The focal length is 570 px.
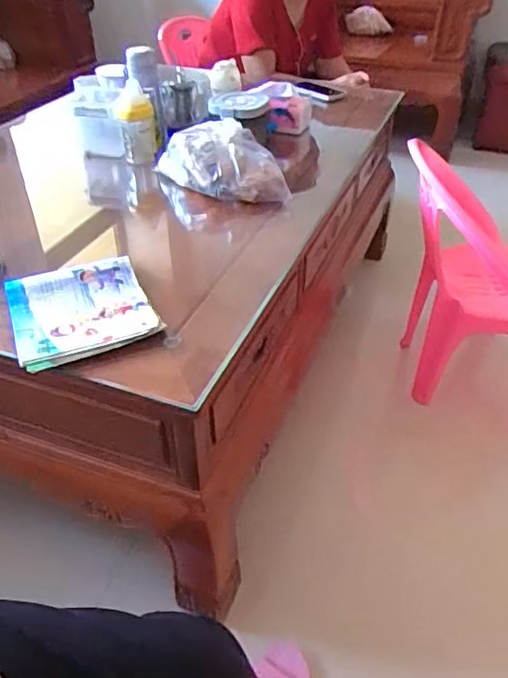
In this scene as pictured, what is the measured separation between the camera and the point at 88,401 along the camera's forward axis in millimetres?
786

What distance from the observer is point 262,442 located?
1.006 meters

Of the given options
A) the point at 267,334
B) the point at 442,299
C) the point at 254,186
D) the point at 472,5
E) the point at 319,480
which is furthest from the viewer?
the point at 472,5

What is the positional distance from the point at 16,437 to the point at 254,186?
0.618m

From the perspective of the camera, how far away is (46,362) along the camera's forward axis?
724 mm

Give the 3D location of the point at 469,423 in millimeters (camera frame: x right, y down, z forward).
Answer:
(574, 228, 1500)

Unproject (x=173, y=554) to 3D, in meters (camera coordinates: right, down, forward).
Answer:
(-0.128, 0.343, 0.892)

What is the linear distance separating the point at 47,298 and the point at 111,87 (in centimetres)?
63.6

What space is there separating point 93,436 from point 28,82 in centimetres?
174.6

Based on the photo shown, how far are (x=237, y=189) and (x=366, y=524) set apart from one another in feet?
3.122

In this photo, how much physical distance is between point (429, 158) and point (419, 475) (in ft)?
2.667

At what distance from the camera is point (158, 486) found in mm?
839

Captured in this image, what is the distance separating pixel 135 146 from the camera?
1.232 meters

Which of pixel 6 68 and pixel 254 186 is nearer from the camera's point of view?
pixel 254 186

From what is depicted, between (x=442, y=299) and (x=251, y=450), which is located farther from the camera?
(x=442, y=299)

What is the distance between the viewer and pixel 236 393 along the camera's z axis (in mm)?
873

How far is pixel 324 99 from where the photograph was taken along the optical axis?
1627mm

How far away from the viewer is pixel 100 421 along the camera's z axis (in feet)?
2.637

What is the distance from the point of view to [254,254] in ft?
3.432

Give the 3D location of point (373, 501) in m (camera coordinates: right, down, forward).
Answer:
(0.327, 0.445, 1.533)

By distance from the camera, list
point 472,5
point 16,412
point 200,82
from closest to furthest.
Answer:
point 16,412 < point 200,82 < point 472,5

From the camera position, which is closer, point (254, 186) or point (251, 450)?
point (251, 450)

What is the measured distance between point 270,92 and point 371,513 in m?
1.094
